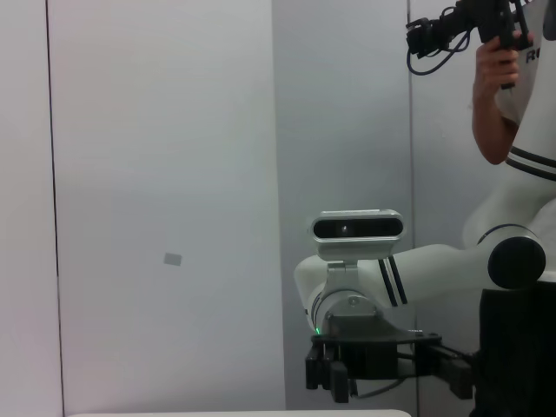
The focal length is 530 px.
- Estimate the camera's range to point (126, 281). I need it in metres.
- 0.840 metres
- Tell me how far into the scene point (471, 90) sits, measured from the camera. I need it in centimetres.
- 138.0 centimetres
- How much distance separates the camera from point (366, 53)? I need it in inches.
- 53.0 inches
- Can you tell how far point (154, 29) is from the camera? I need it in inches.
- 33.8 inches
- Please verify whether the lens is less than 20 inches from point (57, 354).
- no
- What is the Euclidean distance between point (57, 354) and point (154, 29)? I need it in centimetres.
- 52.9 centimetres
